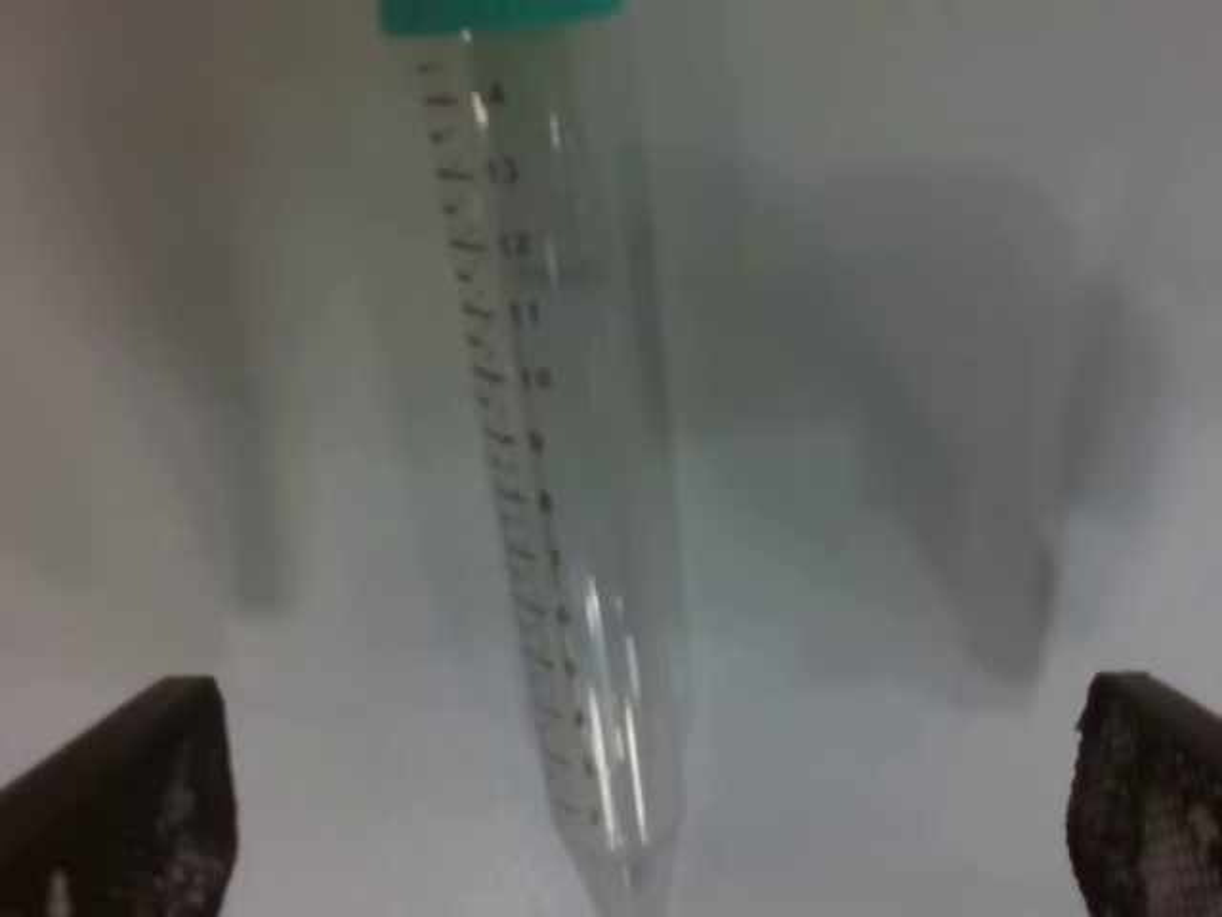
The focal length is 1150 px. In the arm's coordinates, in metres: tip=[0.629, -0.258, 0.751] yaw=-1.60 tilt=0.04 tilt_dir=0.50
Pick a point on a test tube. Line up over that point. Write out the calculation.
Test tube: pixel (566, 381)
Going straight down, the gripper lands at: (647, 650)
Gap right in the image: about -0.010 m
Gap up in the image: about 0.035 m
Image right, in the arm's axes = (cos(yaw), sin(yaw)) = (cos(-1.60), sin(-1.60)) = (-0.029, -1.000)
Image up, in the arm's axes = (-sin(yaw), cos(yaw)) = (1.000, -0.029)
Move = gap right * image right + gap up * image up = -0.010 * (-0.029, -1.000) + 0.035 * (1.000, -0.029) = (0.035, 0.009) m
Goal = tip + move = (0.629, -0.258) + (0.035, 0.009) = (0.664, -0.249) m
Length of the move = sqrt(0.035^2 + 0.009^2) = 0.036 m
Lined up before moving (within 0.02 m)? 0.036 >= 0.02, so no
